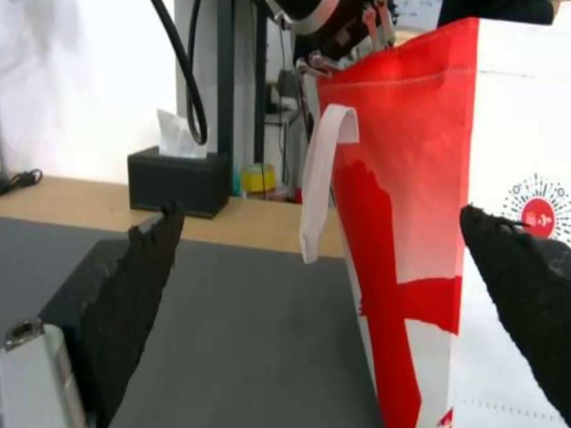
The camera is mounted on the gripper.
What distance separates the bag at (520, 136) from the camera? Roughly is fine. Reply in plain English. 21 cm.
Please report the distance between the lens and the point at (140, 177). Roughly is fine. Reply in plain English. Maybe 78 cm.
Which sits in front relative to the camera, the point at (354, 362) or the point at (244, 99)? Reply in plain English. Should be the point at (354, 362).
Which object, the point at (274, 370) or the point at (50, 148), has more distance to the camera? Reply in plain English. Farther: the point at (50, 148)
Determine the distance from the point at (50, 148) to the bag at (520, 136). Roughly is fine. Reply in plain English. It's about 114 cm.
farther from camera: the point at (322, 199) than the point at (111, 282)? Yes.
